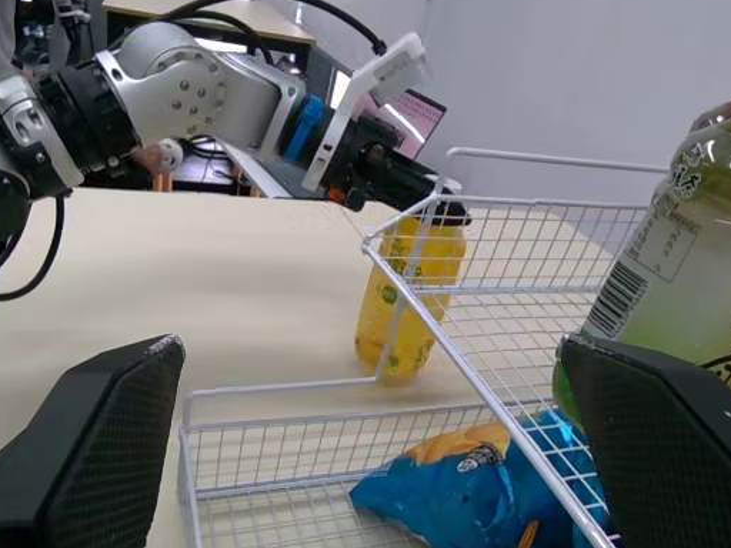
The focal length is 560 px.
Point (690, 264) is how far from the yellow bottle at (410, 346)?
Around 281 mm
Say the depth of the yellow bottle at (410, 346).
Around 454 mm
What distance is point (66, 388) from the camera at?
Around 72 mm
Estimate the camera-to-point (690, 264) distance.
Around 188 mm
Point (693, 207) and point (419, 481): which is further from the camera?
Point (419, 481)
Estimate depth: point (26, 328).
Around 449 mm
